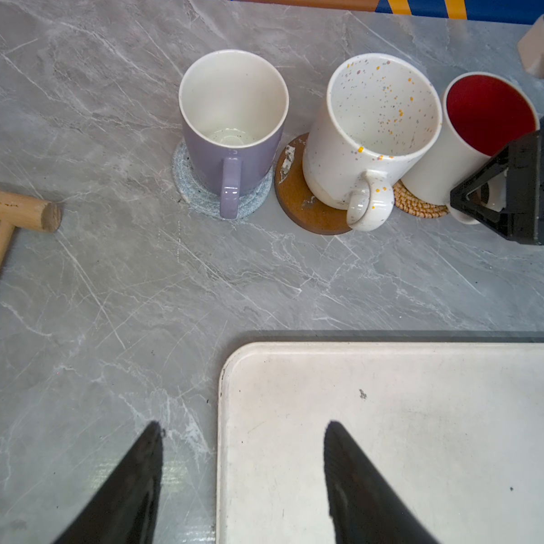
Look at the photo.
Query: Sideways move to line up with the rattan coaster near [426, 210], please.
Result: From here, 7.5 inches right.
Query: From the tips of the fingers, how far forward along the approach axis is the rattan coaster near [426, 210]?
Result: 9.9 inches.
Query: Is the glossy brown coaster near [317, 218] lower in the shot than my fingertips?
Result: Nope.
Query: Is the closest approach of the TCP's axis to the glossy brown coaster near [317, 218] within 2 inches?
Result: Nope.
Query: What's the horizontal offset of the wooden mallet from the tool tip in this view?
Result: From here, 8.0 inches left.
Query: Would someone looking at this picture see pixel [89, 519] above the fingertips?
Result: Nope.
